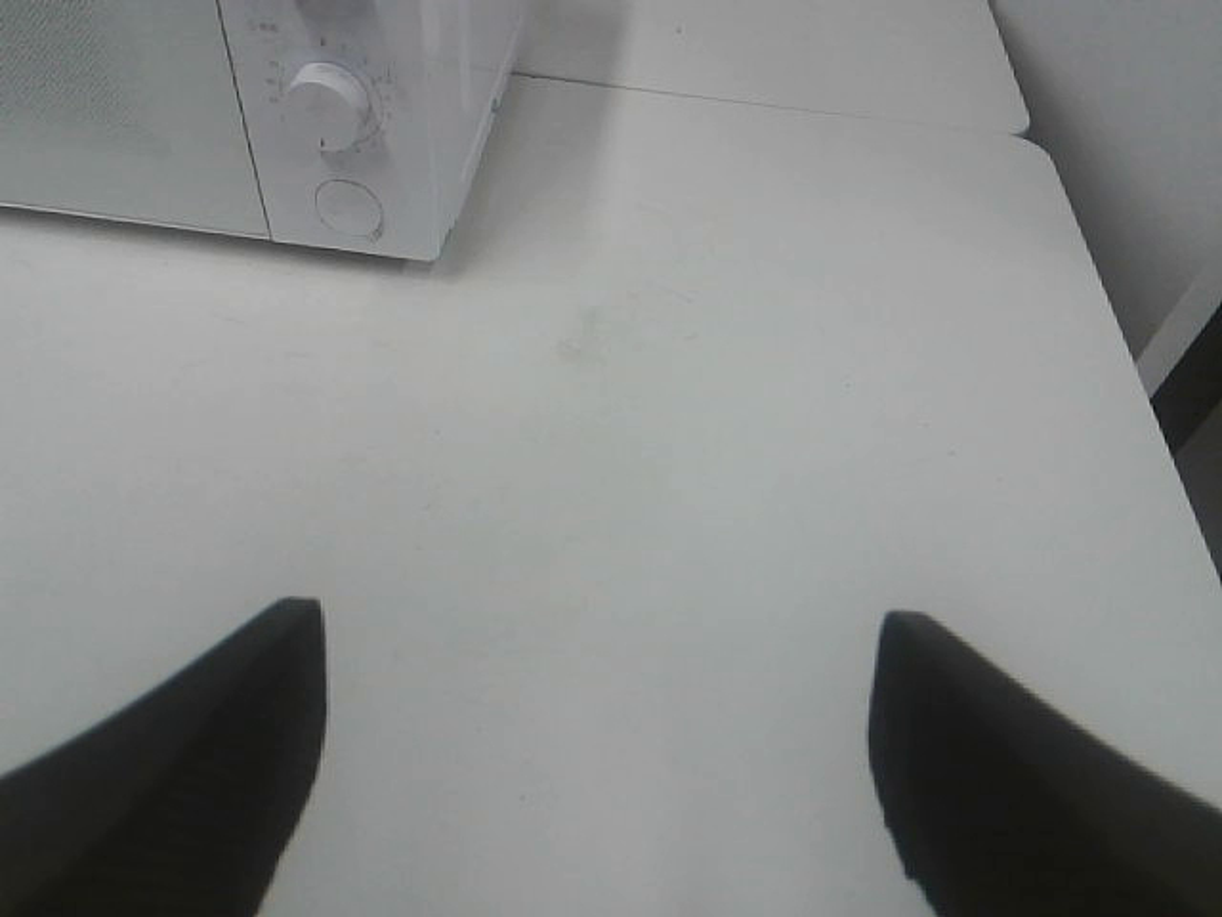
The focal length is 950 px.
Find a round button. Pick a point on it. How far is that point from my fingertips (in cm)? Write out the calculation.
Where the fingertips would meet: at (613, 671), depth ~ 12.0 cm
Round button: at (329, 109), depth ~ 43.9 cm
Ahead = object depth - fingertip depth = 43.9 - 12.0 = 31.9 cm
Right of the fingertips ~ -13.0 cm
Down from the fingertips ~ -17.5 cm
Straight-line distance = sqrt(ahead**2 + right**2 + down**2) = sqrt(31.9**2 + (-13.0)**2 + (-17.5)**2) = 38.6 cm
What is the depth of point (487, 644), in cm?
38.0
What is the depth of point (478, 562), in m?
0.406
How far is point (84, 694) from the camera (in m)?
0.357
